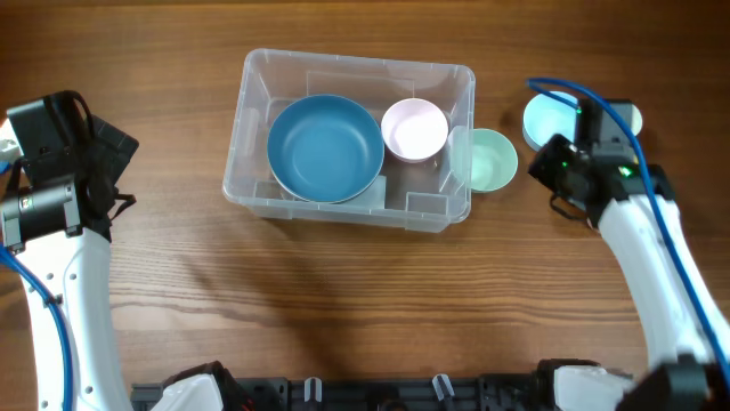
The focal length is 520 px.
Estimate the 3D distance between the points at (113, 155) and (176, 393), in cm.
29.3
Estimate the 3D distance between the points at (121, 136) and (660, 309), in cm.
61.3
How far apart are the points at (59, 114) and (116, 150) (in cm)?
12.8
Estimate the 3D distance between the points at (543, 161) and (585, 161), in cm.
9.3
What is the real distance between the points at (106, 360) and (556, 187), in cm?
58.9
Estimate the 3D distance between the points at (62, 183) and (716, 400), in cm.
60.6
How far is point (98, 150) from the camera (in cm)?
61.2
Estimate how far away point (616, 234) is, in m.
0.529
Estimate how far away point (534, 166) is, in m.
0.727
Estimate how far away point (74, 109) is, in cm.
51.1
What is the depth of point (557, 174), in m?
0.703
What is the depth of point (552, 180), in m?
0.728
